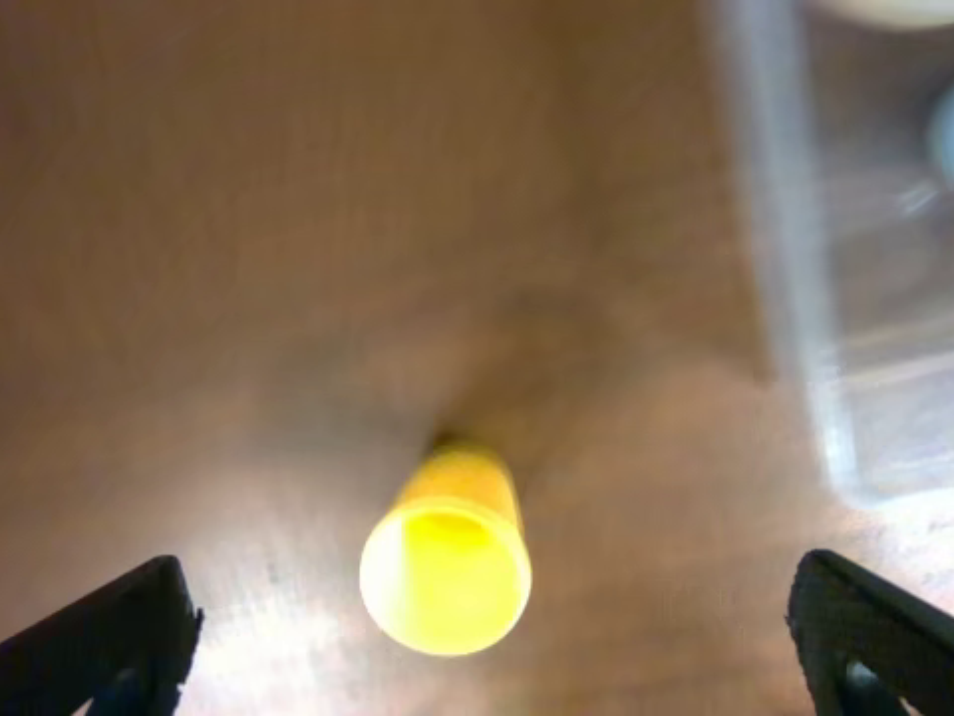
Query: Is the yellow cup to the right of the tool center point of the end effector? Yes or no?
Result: no
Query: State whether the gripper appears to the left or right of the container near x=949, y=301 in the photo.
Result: left
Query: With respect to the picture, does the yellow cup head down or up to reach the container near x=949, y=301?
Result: up
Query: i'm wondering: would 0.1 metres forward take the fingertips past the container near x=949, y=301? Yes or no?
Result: no
